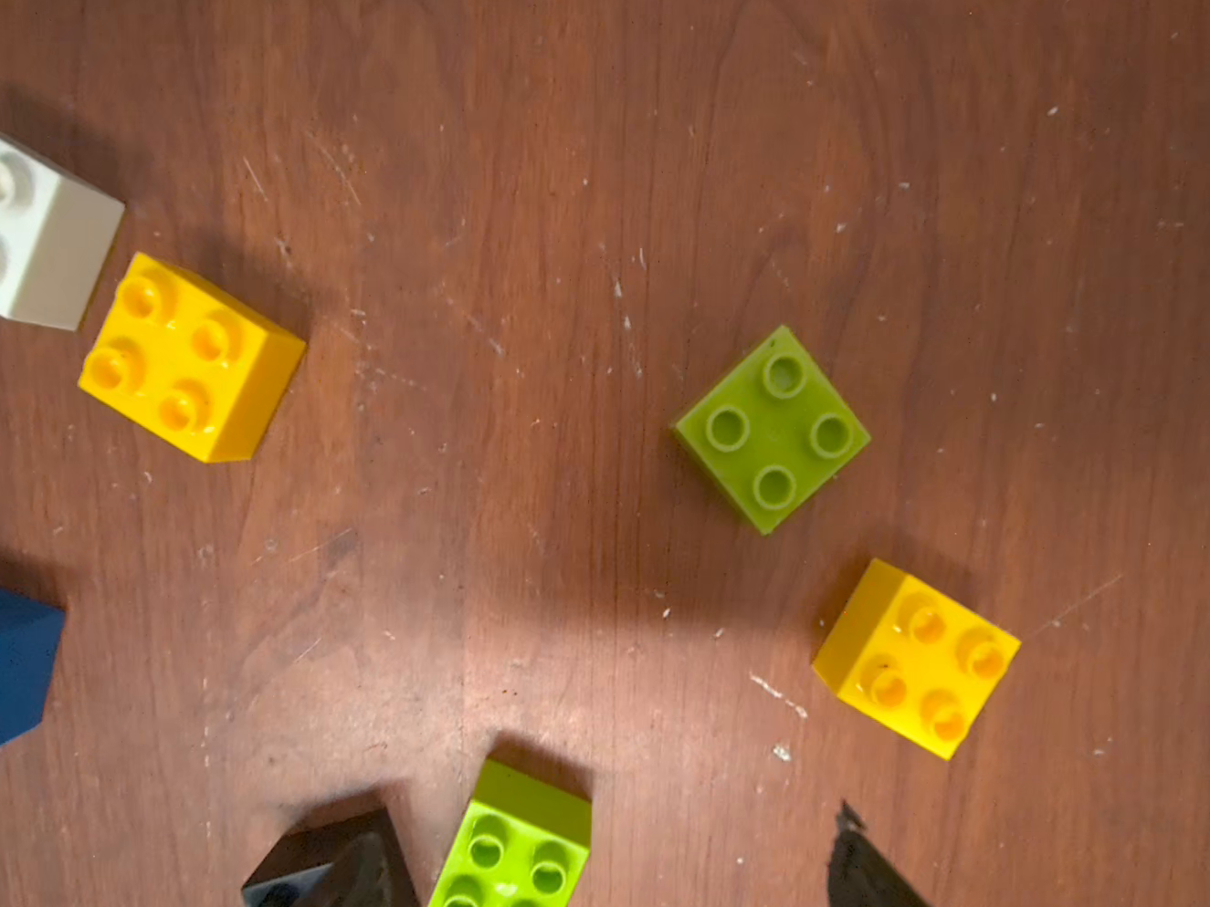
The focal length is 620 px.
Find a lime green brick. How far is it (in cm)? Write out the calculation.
Pixel: (510, 860)
Edges: (455, 838), (574, 887)
Size in pixels = sqrt((574 - 455)^2 + (887 - 838)^2) = 129 px
Actual size ≈ 3.0 cm
Distance = focal length * actual size / size in pixels = 620 * 3.0 / 129 = 14.4 cm
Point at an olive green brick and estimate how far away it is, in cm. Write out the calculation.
Pixel: (771, 429)
Edges: (717, 482), (829, 380)
Size in pixels = sqrt((829 - 717)^2 + (482 - 380)^2) = 151 px
Actual size ≈ 3.2 cm
Distance = focal length * actual size / size in pixels = 620 * 3.2 / 151 = 13.1 cm
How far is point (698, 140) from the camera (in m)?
0.146
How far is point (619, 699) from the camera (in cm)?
16.3
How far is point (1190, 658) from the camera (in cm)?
16.4
